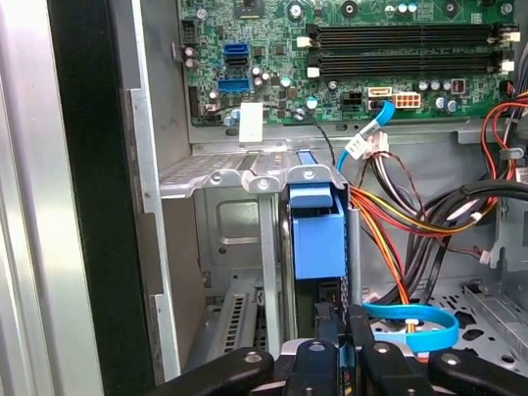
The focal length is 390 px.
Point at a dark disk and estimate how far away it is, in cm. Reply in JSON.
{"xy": [349, 7], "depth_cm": 28.0}
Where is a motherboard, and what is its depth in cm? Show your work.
Position in the image: (318, 24)
Edges: (181, 29), (512, 18)
Span in pixels = sqrt((512 - 181)^2 + (29 - 18)^2) = 331 px
Actual span ≈ 24.4 cm
Distance from the camera = focal length * actual span / span in pixels = 390 * 24.4 / 331 = 28.7 cm
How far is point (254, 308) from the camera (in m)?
0.28
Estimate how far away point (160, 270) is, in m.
0.15
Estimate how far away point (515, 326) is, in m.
0.28
